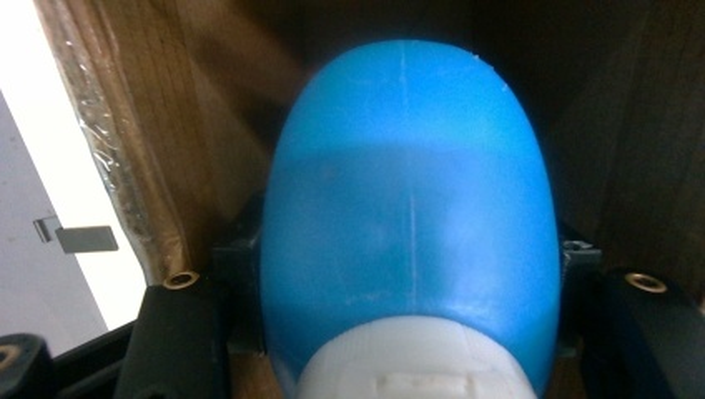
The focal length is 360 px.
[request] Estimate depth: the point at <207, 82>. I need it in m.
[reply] Roughly 0.081m.
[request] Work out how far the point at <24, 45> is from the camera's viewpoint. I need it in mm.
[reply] Roughly 224mm.
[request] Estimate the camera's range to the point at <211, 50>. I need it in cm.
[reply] Roughly 8.4cm.
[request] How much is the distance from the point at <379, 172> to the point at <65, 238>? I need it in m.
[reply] Roughly 0.313m.
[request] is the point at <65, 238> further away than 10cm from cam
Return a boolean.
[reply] True
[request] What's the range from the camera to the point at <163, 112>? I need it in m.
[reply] Roughly 0.064m.
